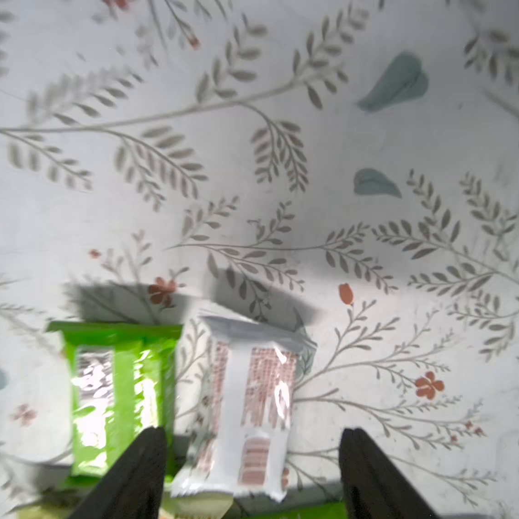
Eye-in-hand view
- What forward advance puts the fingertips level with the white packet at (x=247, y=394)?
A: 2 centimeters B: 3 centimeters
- B
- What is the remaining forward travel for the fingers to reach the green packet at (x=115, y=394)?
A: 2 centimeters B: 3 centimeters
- B
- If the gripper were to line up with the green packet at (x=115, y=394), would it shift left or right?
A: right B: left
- B
